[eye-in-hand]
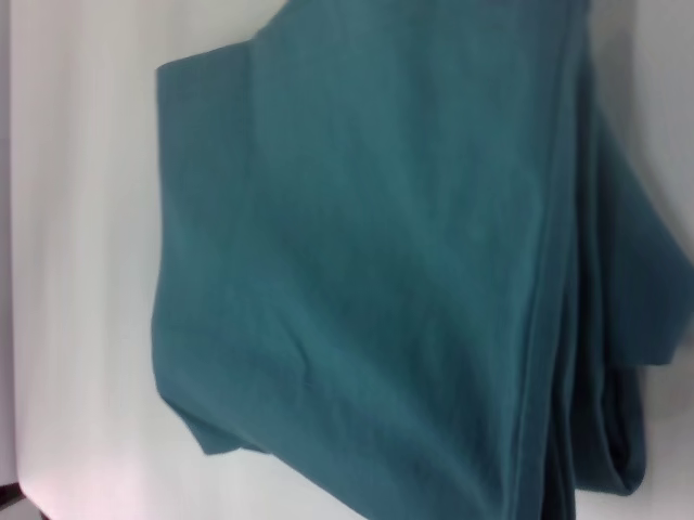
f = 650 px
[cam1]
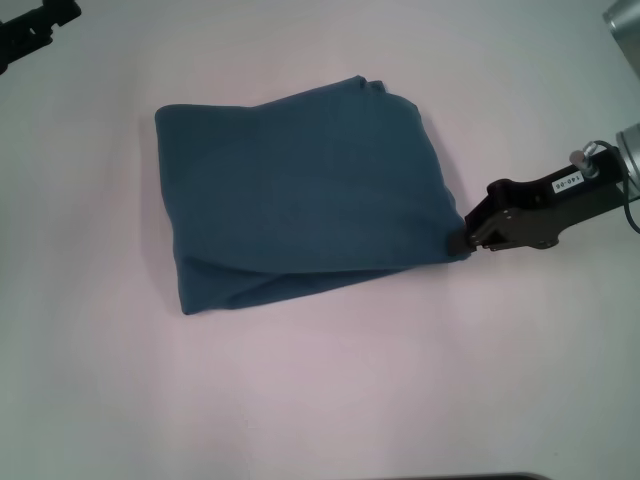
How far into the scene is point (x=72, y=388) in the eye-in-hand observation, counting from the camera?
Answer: ~611 mm.
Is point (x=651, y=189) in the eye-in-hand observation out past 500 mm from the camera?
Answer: No.
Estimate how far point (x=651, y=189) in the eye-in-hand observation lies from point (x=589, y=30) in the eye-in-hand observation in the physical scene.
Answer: ~56 mm.
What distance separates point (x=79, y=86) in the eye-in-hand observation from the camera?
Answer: ~577 mm.
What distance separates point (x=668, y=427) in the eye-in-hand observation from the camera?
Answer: ~198 mm.
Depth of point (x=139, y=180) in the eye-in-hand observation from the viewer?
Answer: ~491 mm.
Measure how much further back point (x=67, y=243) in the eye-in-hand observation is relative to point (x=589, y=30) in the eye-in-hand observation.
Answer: ~396 mm.
